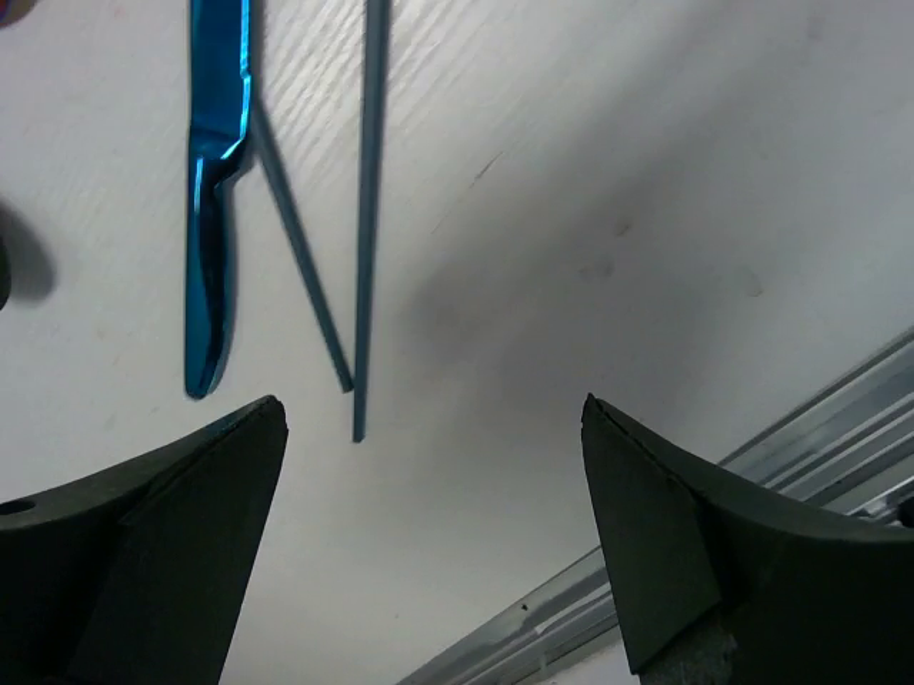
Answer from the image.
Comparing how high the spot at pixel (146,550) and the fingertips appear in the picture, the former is lower.
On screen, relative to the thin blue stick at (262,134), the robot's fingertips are lower.
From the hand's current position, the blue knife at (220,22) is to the left.
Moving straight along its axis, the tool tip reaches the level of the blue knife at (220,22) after 4 in.
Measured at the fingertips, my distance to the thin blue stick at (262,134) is 5 in.
